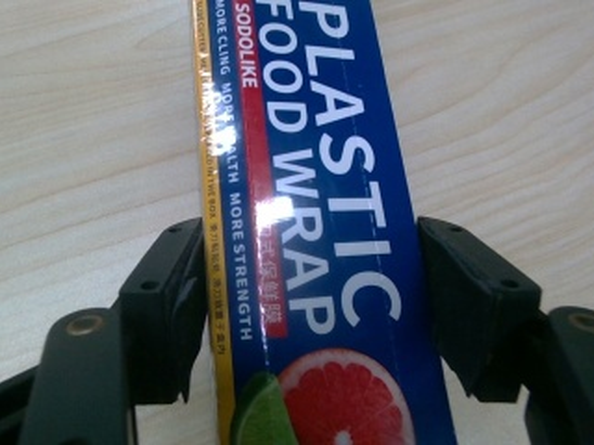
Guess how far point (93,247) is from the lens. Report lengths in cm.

roughly 13.2 cm

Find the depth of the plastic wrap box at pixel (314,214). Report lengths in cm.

roughly 8.0 cm

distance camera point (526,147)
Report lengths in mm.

roughly 172 mm

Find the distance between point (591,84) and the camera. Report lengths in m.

roughly 0.187 m

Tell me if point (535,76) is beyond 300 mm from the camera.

no

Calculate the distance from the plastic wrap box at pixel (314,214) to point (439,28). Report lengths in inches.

roughly 5.7 in

